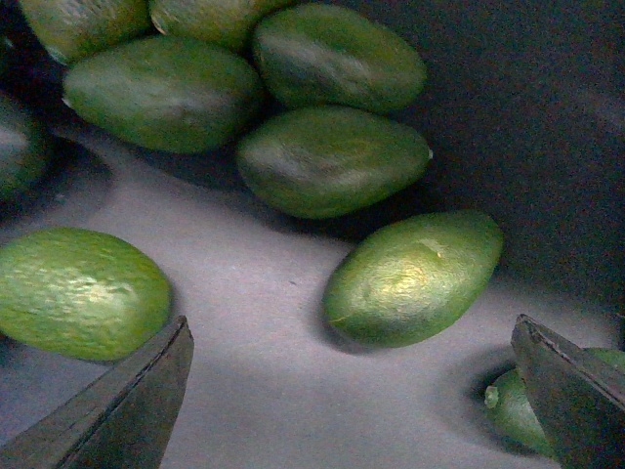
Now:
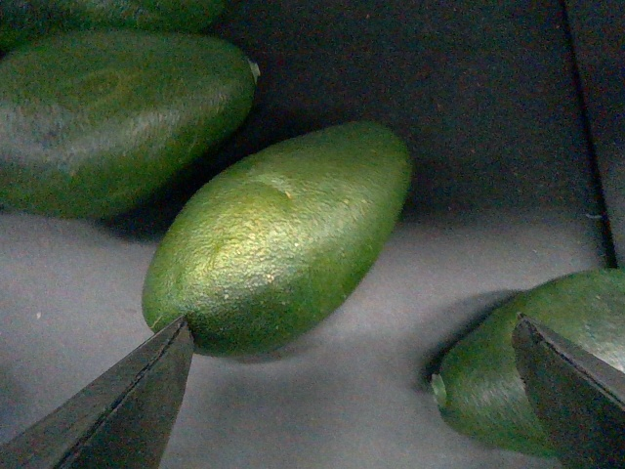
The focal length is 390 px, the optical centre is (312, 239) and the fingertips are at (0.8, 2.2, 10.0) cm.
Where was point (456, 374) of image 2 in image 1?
[509, 386]
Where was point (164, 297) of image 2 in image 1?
[355, 303]
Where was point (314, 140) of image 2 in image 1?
[452, 219]
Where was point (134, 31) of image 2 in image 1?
[370, 114]
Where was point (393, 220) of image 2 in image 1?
[489, 279]
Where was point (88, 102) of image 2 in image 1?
[347, 156]
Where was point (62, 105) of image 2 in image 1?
[334, 154]
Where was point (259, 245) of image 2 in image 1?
[423, 283]
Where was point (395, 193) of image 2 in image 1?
[494, 264]
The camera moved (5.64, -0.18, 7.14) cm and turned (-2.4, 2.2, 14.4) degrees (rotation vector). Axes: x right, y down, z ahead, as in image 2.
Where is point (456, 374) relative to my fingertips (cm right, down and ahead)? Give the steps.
In image 1: (509, 386)
Lens distortion: small
With the camera's turn undone = (509, 386) rotated by (2.4, -2.2, -14.4) degrees = (516, 315)
Disparity in x = 516 - 456 = 60 px
Pixels from centre = 516 - 312 = 204 px
Depth = (focal length · move right - pixels from centre · move ahead) / disparity = (390 · 5.64 - 204 · 7.14) / 60 = (2199.6 - 1456.56) / 60 = 743.04 / 60 = 12.4 cm
Right of the camera = (x - centre x) · depth / focal length = (456 - 312) · 12.4 / 390 = 4.6 cm
Down from the camera = (y - centre y) · depth / focal length = (374 - 239) · 12.4 / 390 = 4.3 cm
Offset = (right, down, depth) - fingertips = (4.6, 4.3, 12.4) - (0.8, 2.2, 10.0) = (3.8, 2.1, 2.4) cm
Between the fingers? no
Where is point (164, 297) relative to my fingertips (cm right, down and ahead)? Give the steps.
In image 1: (355, 303)
Lens distortion: small
With the camera's turn undone = (355, 303) rotated by (2.4, -2.2, -14.4) degrees = (352, 276)
Disparity in x = 352 - 164 = 188 px
Pixels from centre = 352 - 312 = 40 px
Depth = (focal length · move right - pixels from centre · move ahead) / disparity = (390 · 5.64 - 40 · 7.14) / 188 = (2199.6 - 285.6) / 188 = 1914 / 188 = 10.2 cm
Right of the camera = (x - centre x) · depth / focal length = (164 - 312) · 10.2 / 390 = -3.9 cm
Down from the camera = (y - centre y) · depth / focal length = (297 - 239) · 10.2 / 390 = 1.5 cm
Offset = (right, down, depth) - fingertips = (-3.9, 1.5, 10.2) - (0.8, 2.2, 10.0) = (-4.7, -0.7, 0.2) cm
Between the fingers? maybe
